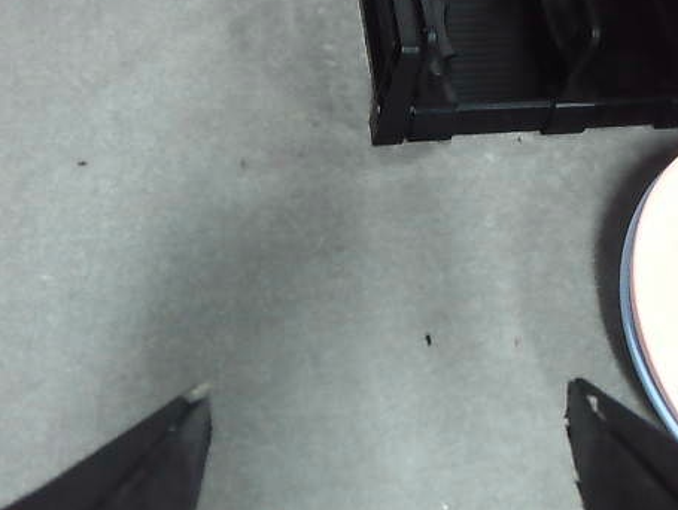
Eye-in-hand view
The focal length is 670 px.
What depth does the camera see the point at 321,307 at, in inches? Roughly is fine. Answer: about 12 in
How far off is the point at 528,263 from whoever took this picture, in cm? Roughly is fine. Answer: about 33 cm
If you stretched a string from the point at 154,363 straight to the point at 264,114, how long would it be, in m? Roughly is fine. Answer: about 0.13 m
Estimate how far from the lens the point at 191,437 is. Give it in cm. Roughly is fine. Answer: about 11 cm
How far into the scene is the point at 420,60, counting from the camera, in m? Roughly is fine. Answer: about 0.28 m
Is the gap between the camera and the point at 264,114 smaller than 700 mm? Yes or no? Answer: yes
